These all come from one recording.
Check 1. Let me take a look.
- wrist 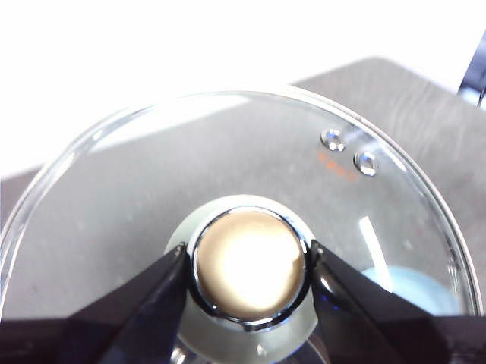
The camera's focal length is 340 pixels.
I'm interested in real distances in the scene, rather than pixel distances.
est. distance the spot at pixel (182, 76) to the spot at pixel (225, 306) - 75.1 cm
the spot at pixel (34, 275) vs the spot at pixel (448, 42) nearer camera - the spot at pixel (34, 275)
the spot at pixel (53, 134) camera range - 69.6 cm
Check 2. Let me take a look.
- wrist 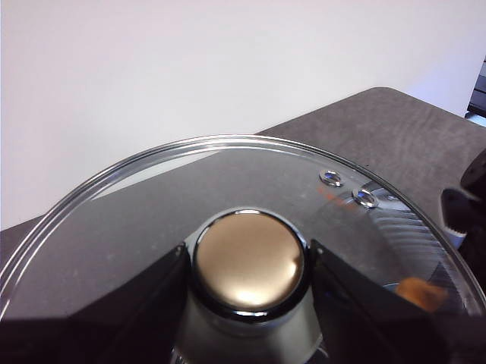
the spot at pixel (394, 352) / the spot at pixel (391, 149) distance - 90.7 cm
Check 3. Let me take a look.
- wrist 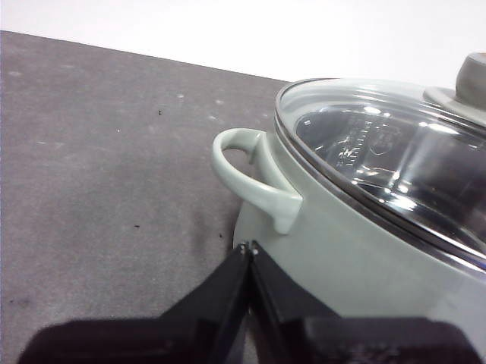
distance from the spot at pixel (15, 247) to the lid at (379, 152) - 31.1 cm
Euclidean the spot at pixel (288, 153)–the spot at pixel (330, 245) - 5.1 cm
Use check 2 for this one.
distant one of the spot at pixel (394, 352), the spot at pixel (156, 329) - the spot at pixel (156, 329)
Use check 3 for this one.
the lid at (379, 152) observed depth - 31.8 cm
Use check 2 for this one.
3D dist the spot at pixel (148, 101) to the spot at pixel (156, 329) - 72.2 cm
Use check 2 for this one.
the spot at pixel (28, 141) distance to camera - 66.0 cm
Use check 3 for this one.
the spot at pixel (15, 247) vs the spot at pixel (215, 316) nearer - the spot at pixel (215, 316)
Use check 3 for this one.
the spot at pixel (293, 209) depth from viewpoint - 17.3 cm
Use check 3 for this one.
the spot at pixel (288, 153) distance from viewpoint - 18.0 cm
